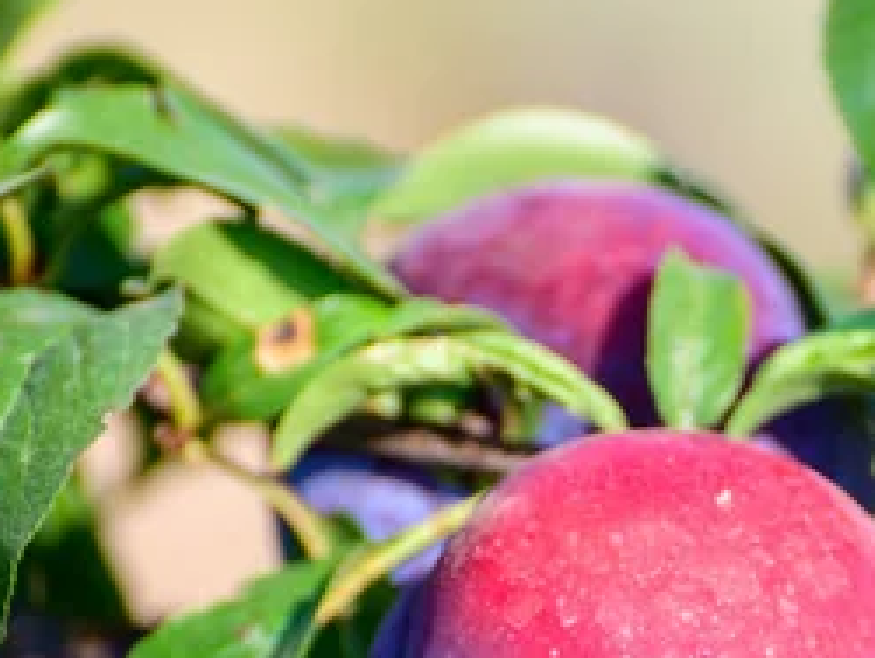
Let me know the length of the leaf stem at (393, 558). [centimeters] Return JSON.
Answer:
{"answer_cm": 1.8}
